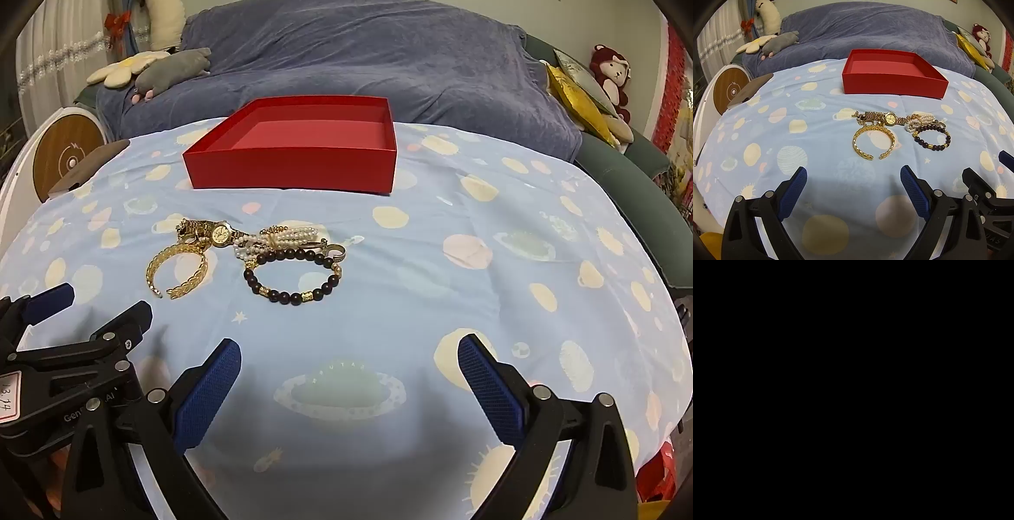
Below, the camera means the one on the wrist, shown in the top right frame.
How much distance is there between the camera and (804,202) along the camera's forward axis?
124mm

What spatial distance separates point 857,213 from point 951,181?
0.134 m

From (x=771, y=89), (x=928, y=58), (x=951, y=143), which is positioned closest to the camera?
(x=951, y=143)

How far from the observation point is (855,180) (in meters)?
0.141

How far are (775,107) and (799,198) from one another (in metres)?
0.223

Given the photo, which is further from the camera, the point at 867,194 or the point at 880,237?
the point at 867,194

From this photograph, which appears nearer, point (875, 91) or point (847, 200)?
point (847, 200)

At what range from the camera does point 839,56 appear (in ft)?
2.474

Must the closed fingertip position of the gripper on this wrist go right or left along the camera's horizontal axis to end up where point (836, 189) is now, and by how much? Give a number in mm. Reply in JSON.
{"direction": "left", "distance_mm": 21}

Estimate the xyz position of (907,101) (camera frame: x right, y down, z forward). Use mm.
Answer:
(111, -70, 235)

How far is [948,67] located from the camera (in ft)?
2.263

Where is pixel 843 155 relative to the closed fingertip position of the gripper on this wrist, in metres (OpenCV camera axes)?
(-0.015, -0.007, 0.034)

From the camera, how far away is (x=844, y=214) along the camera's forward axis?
11.5cm

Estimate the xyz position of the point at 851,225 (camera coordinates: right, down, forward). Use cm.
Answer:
(-0.3, 9.7, 10.6)

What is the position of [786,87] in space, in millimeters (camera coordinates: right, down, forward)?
(-196, -135, 305)

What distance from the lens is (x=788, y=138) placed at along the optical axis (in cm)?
18.7

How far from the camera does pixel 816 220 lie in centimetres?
10.9

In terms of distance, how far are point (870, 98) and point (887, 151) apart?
129mm

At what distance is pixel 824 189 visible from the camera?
0.134 meters

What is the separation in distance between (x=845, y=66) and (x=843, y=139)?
0.181 metres

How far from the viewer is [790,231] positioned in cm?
9.7

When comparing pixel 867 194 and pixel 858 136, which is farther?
pixel 858 136

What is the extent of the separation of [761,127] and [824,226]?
0.226 m

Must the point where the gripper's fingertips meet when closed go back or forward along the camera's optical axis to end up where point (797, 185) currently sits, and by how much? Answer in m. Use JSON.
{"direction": "back", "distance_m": 0.038}

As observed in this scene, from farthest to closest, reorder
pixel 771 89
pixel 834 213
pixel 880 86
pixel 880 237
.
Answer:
pixel 771 89, pixel 880 86, pixel 834 213, pixel 880 237

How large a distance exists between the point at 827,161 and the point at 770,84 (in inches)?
15.47

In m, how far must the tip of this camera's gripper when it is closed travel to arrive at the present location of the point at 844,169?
0.025
